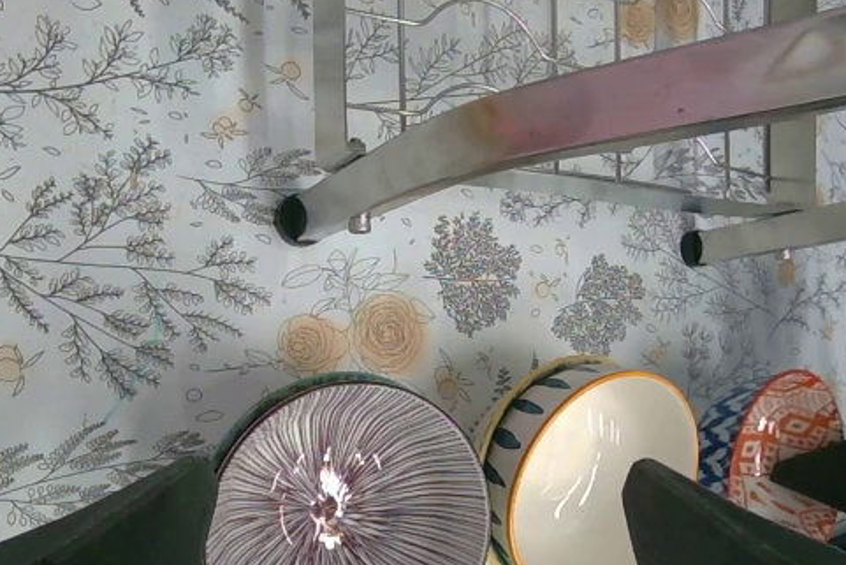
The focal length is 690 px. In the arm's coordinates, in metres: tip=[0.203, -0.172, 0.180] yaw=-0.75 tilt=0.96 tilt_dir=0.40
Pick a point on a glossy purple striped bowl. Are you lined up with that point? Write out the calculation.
Glossy purple striped bowl: at (349, 537)
Where the gripper would land, going straight down: (263, 424)
Error right in the image ≈ 0.048 m
Error up in the image ≈ -0.055 m
Image right, in the arm's axes = (cos(yaw), sin(yaw)) = (cos(-0.75), sin(-0.75)) = (0.732, -0.682)
Image up, in the arm's axes = (-sin(yaw), cos(yaw)) = (0.682, 0.732)
Move = error right × image right + error up × image up = 0.048 × (0.732, -0.682) + (-0.055) × (0.682, 0.732) = (-0.002, -0.073) m
Goal = tip + move = (0.203, -0.172) + (-0.002, -0.073) = (0.201, -0.245) m
Distance to move = √((-0.002)² + (-0.073)²) = 0.073 m
Lined up (within 0.02 m)? 0.073 ≥ 0.02, so no
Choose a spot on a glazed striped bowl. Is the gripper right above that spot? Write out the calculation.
Glazed striped bowl: at (572, 433)
Where the gripper would land, going straight down: (263, 424)
Error right in the image ≈ 0.156 m
Error up in the image ≈ -0.013 m
Image right, in the arm's axes = (cos(yaw), sin(yaw)) = (cos(-0.75), sin(-0.75)) = (0.732, -0.682)
Image up, in the arm's axes = (-sin(yaw), cos(yaw)) = (0.682, 0.732)
Move = error right × image right + error up × image up = 0.156 × (0.732, -0.682) + (-0.013) × (0.682, 0.732) = (0.105, -0.116) m
Goal = tip + move = (0.203, -0.172) + (0.105, -0.116) = (0.308, -0.288) m
Distance to move = √(0.105² + (-0.116)²) = 0.156 m
Lined up (within 0.02 m)? 0.156 ≥ 0.02, so no
